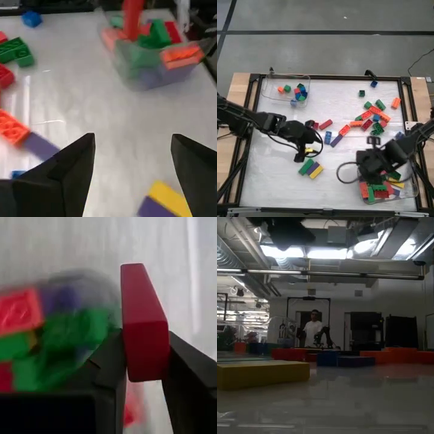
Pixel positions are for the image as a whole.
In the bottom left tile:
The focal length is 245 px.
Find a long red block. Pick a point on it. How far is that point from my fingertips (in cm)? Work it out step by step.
Where the fingertips would meet: pixel (143, 342), depth ≈ 10.9 cm
Long red block: pixel (143, 321), depth ≈ 8.1 cm
Ahead = object depth - fingertip depth = 8.1 - 10.9 = -2.8 cm
Right of the fingertips ≈ -0.3 cm
Down from the fingertips ≈ -1.1 cm
Straight-line distance = √(ahead² + right² + down²) = √((-2.8)² + (-0.3)² + (-1.1)²) = 3.0 cm
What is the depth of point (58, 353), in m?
0.23
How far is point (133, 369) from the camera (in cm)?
8.5
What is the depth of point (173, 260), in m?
0.28
